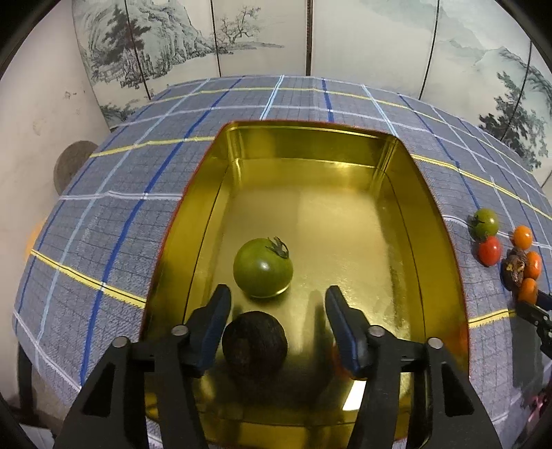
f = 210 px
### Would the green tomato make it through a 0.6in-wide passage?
No

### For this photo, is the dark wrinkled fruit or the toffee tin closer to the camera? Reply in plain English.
Of the dark wrinkled fruit and the toffee tin, nearest the camera position is the dark wrinkled fruit.

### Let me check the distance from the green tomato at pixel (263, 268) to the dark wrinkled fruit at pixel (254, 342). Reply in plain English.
The real-world distance between the green tomato and the dark wrinkled fruit is approximately 1.6in.

